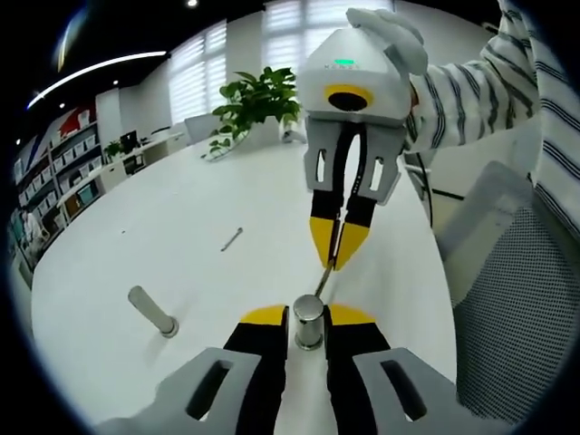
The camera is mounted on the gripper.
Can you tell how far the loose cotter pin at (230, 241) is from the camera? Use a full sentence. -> The distance from the camera to the loose cotter pin at (230, 241) is 26.8 centimeters.
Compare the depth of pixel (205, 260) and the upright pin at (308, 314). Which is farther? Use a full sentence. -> From the camera's viewpoint, the farther of pixel (205, 260) and the upright pin at (308, 314) is pixel (205, 260).
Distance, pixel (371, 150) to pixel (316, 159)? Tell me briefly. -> The distance separating pixel (371, 150) and pixel (316, 159) is roughly 4.3 centimeters.
